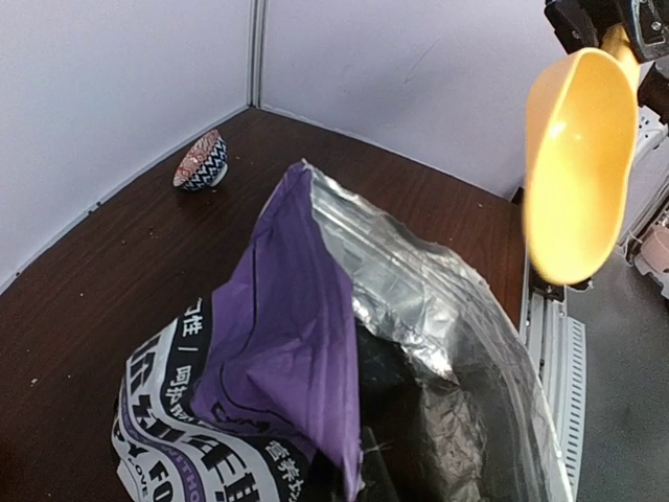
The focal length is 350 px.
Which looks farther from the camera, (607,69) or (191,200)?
(191,200)

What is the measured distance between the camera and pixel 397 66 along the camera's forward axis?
67.0 centimetres

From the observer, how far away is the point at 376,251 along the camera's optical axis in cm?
16.4

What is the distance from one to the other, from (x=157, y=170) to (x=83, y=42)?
0.285 meters

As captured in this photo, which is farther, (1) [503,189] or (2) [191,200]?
(1) [503,189]

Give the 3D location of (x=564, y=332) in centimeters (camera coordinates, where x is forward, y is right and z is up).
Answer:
(47.6, 35.0, -11.1)

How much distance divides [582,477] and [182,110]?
0.935 metres

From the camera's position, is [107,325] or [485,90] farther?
[485,90]

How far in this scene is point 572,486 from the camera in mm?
310

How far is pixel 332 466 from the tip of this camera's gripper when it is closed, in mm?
23

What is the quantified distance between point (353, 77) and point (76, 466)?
846 mm

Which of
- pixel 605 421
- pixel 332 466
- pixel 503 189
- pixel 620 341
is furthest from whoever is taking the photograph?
pixel 503 189

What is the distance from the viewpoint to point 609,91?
11.3 centimetres

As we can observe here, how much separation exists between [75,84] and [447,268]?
58.7 centimetres

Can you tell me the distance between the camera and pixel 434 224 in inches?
23.56

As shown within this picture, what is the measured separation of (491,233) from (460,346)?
50.5cm

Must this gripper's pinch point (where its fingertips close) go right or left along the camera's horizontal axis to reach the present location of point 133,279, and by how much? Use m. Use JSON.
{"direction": "left", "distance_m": 0.291}

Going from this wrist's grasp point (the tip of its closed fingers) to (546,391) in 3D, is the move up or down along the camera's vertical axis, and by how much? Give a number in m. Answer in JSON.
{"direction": "down", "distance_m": 0.123}

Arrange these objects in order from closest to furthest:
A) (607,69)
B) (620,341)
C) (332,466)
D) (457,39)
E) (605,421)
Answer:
(332,466) → (607,69) → (605,421) → (620,341) → (457,39)

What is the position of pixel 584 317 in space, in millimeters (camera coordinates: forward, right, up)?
(503, 413, -95)

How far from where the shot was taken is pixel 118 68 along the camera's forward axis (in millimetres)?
450

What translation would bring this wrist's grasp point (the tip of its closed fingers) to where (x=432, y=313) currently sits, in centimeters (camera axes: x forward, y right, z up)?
(7.5, 4.2, 2.8)

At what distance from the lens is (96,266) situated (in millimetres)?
428

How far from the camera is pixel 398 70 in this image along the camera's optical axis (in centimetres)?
67.6

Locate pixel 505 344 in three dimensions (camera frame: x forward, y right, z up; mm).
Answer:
(157, 79, -40)

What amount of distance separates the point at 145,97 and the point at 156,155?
12.9cm

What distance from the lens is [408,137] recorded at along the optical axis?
77.0 cm
